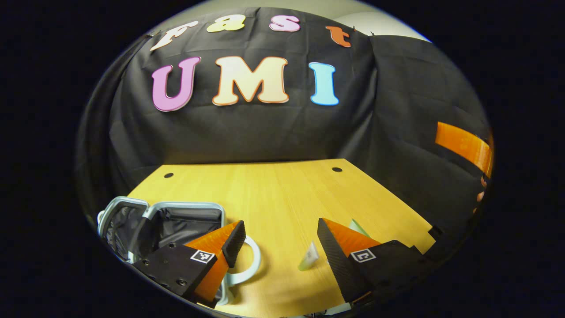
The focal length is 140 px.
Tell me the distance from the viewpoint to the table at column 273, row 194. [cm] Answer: ~46.2 centimetres
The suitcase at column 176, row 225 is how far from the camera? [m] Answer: ~0.260 metres
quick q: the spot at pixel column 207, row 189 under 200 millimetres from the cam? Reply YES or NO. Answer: NO
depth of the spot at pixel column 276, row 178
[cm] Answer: ~56.4 centimetres
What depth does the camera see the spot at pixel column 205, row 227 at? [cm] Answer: ~28.0 centimetres
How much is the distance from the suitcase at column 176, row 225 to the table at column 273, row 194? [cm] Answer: ~32.9 centimetres
